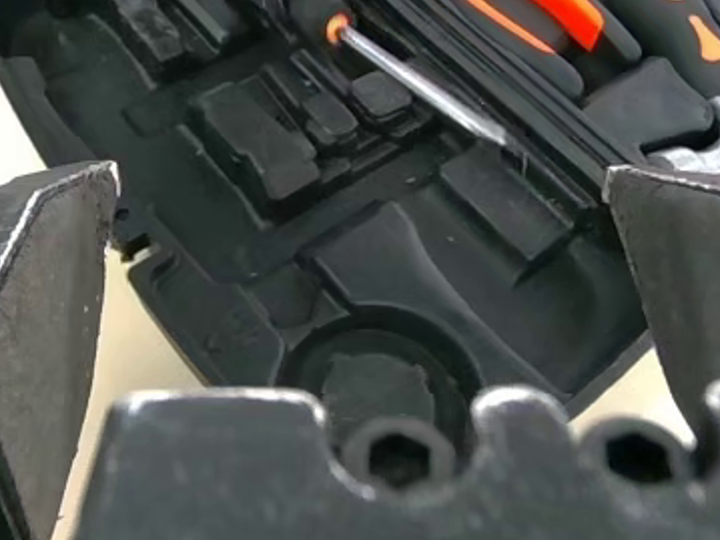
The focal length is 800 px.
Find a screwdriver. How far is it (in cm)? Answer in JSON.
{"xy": [341, 33], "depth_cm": 29.1}
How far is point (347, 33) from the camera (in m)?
0.291
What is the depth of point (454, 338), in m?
0.230
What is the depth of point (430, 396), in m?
0.226
